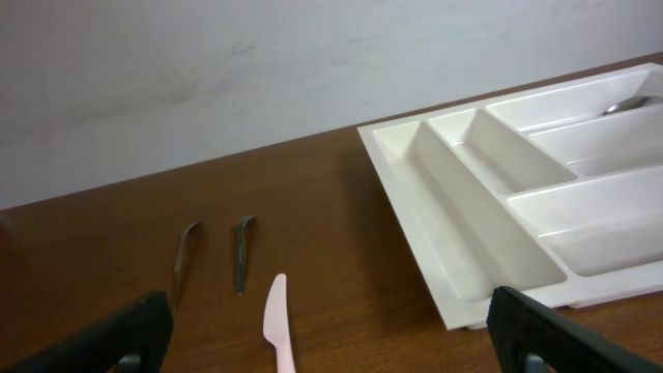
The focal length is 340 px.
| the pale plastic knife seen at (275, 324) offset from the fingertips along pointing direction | 13.7 centimetres |
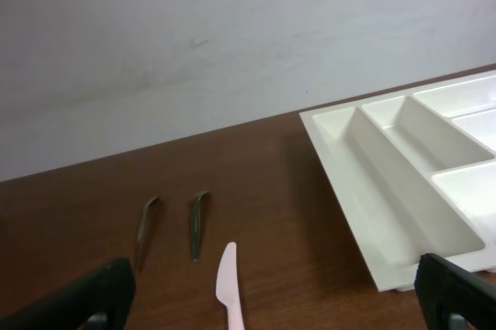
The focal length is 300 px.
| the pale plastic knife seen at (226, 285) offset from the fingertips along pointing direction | 13.9 centimetres |
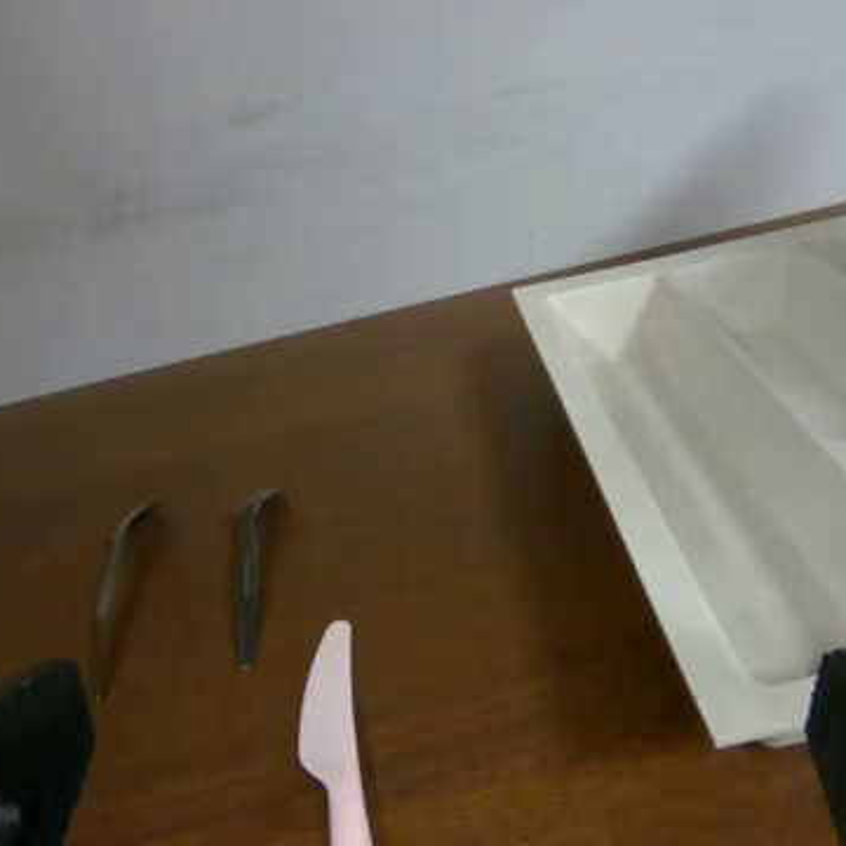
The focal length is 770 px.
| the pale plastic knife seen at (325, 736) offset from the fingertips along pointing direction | 13.7 centimetres |
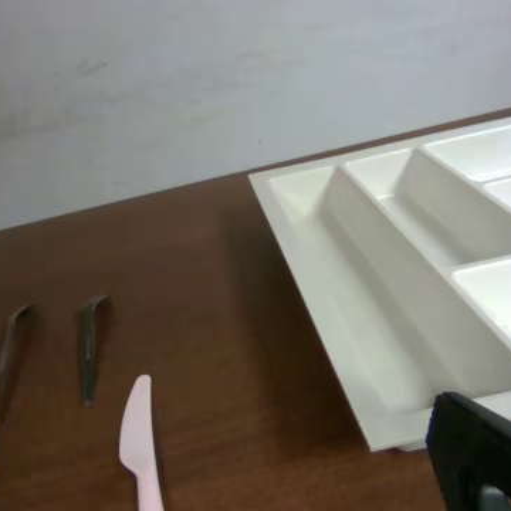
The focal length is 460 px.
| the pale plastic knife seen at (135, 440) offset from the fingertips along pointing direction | 14.0 centimetres |
